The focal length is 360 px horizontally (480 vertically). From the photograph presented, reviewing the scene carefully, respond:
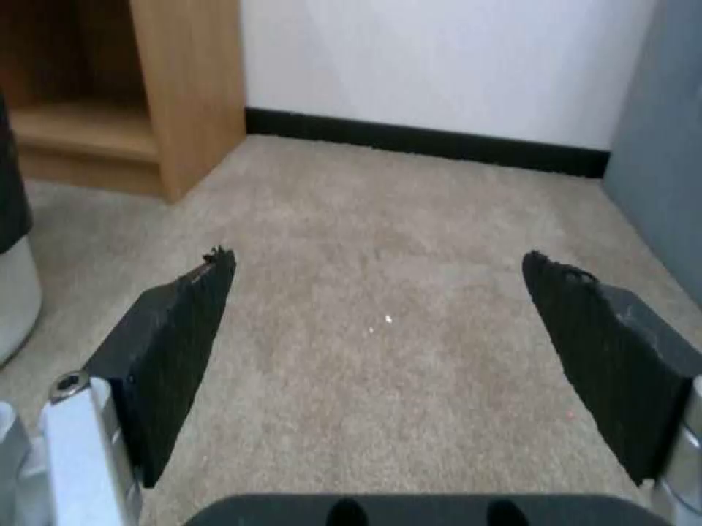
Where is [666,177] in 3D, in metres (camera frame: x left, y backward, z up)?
(-0.494, -0.556, 0.103)

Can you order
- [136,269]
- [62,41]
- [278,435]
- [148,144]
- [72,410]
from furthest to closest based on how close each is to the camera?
[62,41] > [148,144] > [136,269] > [278,435] > [72,410]

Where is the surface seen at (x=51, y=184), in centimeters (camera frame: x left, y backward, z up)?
(54.0, -63.2, 10.8)

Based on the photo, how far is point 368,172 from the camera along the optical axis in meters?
0.745

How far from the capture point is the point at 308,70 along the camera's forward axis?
805 millimetres

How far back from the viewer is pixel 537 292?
0.386 feet

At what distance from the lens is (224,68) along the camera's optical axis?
73.4 centimetres

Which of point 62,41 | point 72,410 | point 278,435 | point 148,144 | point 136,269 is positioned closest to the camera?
point 72,410

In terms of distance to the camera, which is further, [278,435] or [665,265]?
[665,265]

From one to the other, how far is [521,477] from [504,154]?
2.053 feet

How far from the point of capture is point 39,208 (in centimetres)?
57.3

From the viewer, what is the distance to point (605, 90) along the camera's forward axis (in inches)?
28.28

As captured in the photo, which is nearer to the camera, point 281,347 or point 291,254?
point 281,347

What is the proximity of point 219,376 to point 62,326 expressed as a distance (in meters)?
0.197

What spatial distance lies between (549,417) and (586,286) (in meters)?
0.301

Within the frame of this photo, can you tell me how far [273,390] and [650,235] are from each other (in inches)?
25.03

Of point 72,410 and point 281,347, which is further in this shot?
point 281,347

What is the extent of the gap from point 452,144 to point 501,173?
0.118 meters

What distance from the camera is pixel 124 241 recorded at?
52.0 cm

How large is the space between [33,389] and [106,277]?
0.145m

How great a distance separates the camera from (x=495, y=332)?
425 mm

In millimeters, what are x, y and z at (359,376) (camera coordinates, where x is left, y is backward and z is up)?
(-7, -369, -87)

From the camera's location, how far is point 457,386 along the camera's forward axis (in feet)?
1.207
